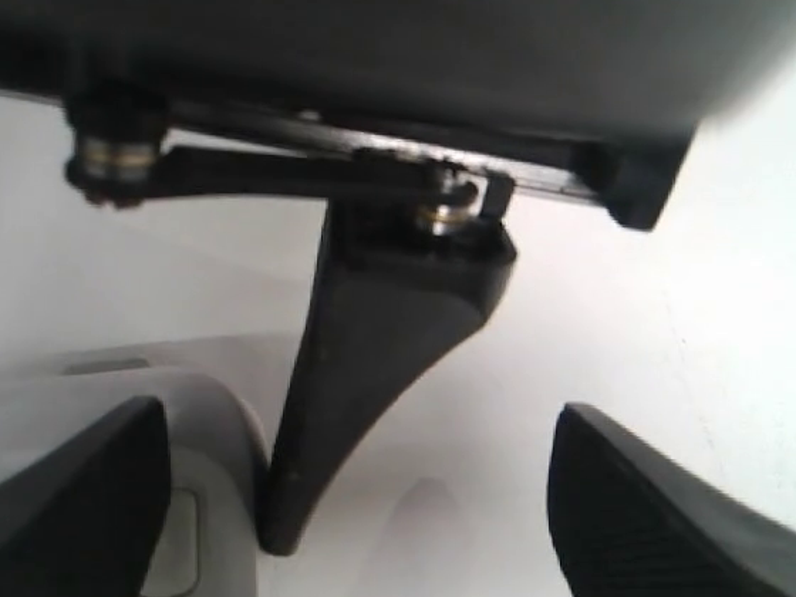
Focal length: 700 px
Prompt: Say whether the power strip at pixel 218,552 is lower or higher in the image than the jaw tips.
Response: lower

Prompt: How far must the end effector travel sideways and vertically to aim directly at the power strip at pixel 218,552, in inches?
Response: 0.9 inches left; 0.3 inches down

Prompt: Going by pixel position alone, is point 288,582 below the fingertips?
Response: yes

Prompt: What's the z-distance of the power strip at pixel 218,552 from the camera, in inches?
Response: 4.5 inches

